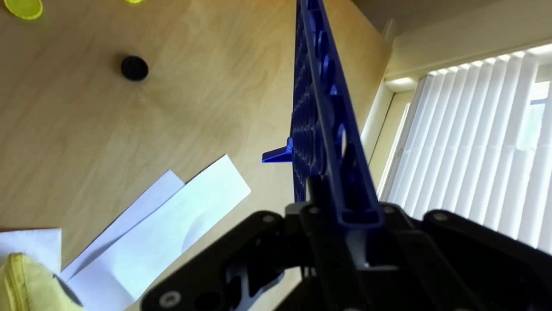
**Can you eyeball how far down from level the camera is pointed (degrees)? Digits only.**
55

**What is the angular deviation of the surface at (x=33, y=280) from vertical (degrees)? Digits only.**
59

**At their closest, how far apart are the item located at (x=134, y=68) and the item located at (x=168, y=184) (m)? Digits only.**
0.125

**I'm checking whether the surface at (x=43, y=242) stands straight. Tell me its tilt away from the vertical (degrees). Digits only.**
82

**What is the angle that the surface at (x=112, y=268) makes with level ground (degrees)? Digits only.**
4

